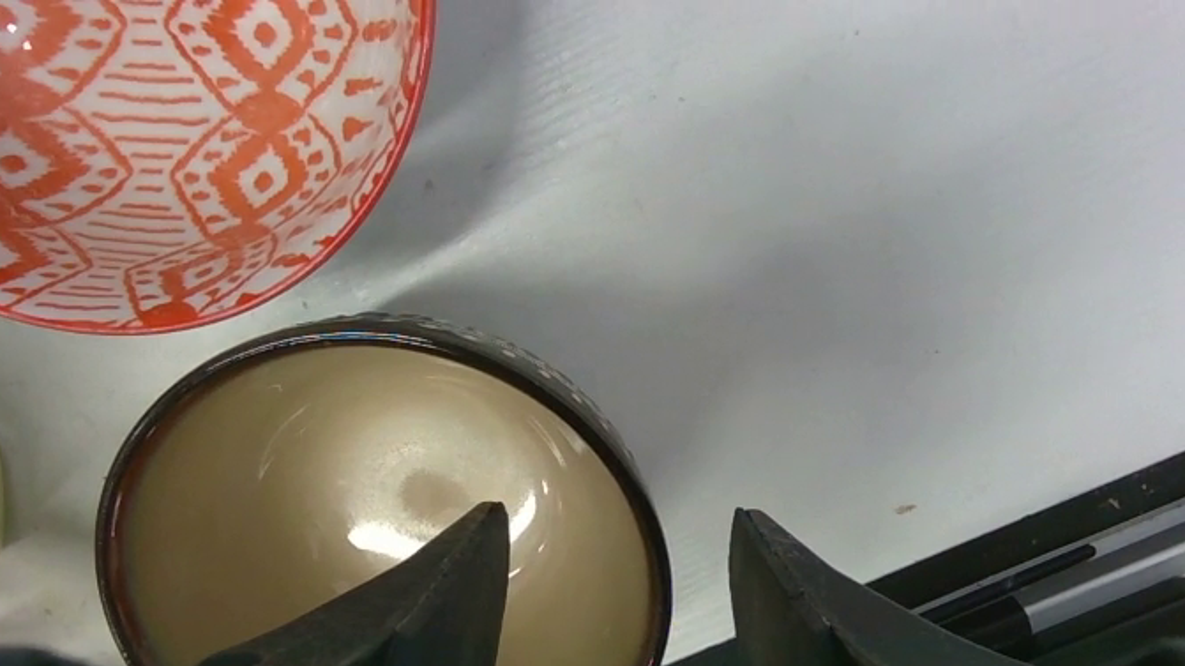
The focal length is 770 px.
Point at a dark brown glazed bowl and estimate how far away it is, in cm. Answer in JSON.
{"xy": [331, 479], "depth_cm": 16.8}
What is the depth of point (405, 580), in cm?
10.1
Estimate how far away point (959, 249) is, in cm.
19.0
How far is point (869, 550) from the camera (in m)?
0.220
